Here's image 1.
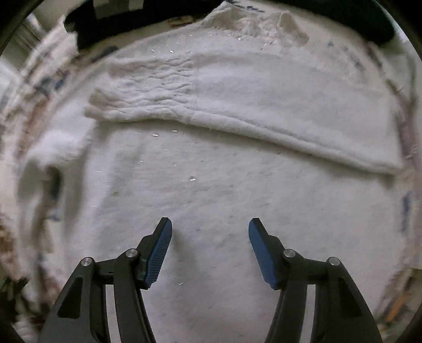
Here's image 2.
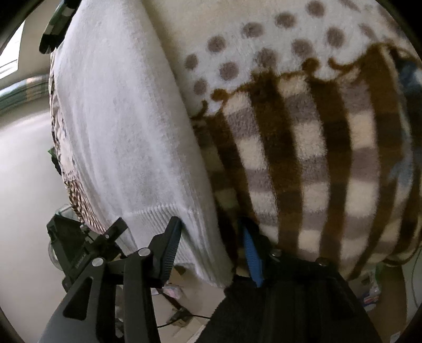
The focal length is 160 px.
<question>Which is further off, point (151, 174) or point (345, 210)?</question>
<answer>I think point (151, 174).</answer>
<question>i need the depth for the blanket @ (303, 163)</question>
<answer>Somewhere near 7.7 cm.</answer>
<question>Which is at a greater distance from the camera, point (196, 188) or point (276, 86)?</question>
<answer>Point (196, 188), it's more distant.</answer>
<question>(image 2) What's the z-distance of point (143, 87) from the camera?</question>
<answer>About 9.3 cm from the camera.</answer>
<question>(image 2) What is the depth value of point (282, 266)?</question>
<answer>About 6.9 cm from the camera.</answer>
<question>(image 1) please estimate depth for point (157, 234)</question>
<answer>Its depth is about 9.3 cm.</answer>
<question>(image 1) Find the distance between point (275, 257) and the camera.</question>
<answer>I'd estimate 7.2 cm.</answer>
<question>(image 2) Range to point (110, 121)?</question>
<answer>14.7 cm or so.</answer>
